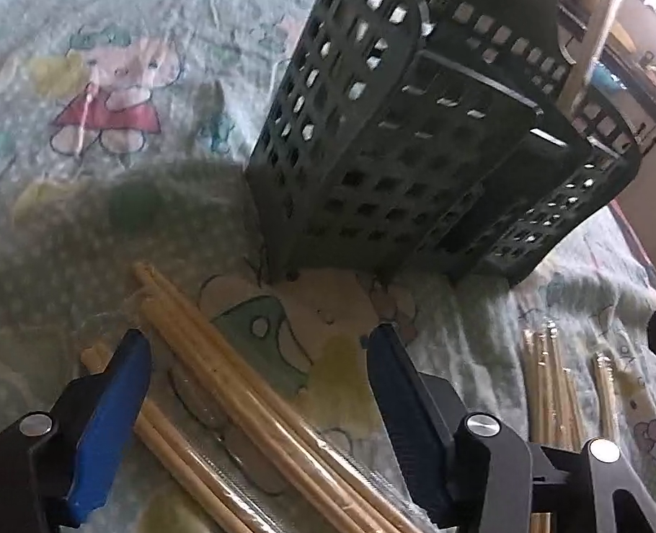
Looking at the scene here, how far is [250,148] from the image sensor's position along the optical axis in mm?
209

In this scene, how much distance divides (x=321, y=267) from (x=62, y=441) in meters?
0.135

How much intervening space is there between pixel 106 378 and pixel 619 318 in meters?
0.397

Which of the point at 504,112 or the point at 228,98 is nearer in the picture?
the point at 504,112

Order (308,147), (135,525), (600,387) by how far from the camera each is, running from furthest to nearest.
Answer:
(600,387) → (308,147) → (135,525)

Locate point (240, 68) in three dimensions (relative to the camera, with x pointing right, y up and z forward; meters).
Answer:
(-0.052, 0.123, 0.254)

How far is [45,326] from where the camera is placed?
11.6cm

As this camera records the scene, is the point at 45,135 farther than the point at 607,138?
No

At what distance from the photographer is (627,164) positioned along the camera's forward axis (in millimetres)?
192

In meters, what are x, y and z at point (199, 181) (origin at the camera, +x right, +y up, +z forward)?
(-0.053, 0.035, 0.178)

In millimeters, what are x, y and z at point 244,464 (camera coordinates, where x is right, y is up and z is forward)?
(-24, -63, 128)

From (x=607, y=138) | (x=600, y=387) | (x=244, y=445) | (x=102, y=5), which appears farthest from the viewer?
(x=600, y=387)

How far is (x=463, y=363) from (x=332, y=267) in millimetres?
79

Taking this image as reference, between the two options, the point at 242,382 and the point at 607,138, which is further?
the point at 607,138

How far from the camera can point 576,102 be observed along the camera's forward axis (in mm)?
215

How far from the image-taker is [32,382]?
0.103 m

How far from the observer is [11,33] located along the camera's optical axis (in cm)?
17.7

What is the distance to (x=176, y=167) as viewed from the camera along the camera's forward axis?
0.172 m

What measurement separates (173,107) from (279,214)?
0.088m

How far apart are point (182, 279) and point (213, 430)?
5.6 cm

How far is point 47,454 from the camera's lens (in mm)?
63

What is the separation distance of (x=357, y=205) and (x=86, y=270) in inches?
3.88

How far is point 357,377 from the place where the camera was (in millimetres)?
169
